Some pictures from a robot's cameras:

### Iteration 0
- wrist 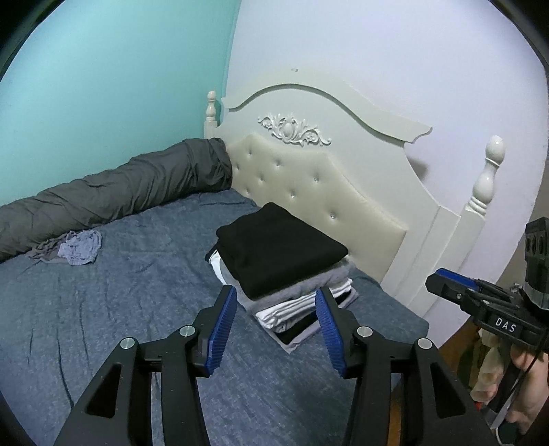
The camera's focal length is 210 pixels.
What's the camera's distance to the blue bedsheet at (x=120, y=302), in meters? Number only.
0.474

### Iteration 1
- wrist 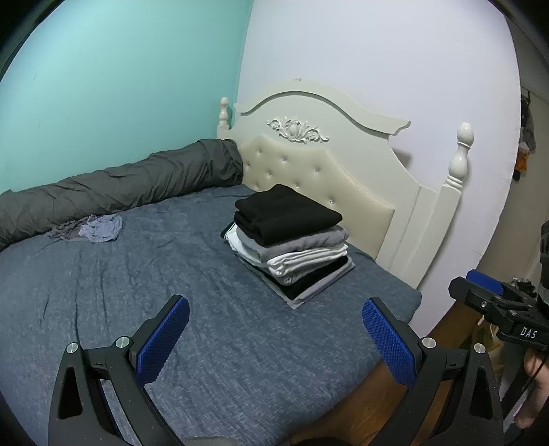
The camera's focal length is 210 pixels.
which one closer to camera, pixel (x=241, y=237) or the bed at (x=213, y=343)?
bed at (x=213, y=343)
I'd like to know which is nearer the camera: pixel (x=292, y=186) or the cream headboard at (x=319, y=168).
cream headboard at (x=319, y=168)
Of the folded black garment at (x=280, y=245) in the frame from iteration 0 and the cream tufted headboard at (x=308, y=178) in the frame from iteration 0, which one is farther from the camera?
cream tufted headboard
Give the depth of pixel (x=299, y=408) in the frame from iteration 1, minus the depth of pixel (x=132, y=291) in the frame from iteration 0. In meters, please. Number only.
-0.210
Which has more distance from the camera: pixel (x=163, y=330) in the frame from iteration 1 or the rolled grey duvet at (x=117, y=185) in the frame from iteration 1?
rolled grey duvet at (x=117, y=185) in the frame from iteration 1
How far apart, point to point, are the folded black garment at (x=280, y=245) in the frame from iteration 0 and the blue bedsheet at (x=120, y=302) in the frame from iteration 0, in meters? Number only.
0.502
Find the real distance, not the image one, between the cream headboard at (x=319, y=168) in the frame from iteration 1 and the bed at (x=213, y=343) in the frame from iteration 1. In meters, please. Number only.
0.718
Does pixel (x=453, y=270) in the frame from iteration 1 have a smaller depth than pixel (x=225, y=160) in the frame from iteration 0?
Yep.
